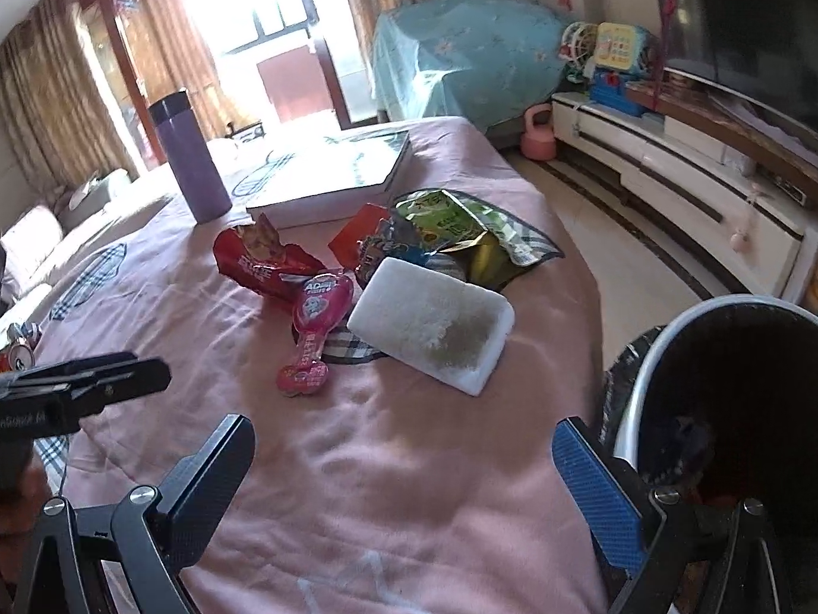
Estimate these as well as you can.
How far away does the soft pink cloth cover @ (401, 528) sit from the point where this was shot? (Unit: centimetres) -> 13.6
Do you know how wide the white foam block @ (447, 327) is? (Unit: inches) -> 1.9
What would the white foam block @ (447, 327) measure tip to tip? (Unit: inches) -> 3.1
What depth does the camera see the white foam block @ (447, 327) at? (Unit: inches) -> 6.8
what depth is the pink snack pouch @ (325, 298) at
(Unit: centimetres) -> 24.1
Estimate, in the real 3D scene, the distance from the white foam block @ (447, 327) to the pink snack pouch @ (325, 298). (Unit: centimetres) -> 10.0
